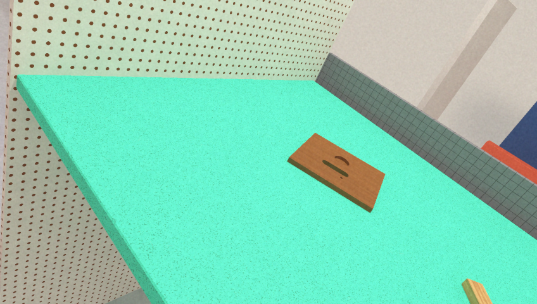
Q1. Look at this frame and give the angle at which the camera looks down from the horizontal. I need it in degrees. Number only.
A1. 29

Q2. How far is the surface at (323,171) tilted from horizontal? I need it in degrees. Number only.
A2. 0

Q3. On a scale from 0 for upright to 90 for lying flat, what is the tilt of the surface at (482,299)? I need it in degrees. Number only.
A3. 89

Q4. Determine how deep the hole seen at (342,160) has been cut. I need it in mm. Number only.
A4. 8

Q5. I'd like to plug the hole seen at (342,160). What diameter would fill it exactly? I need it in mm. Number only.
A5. 38

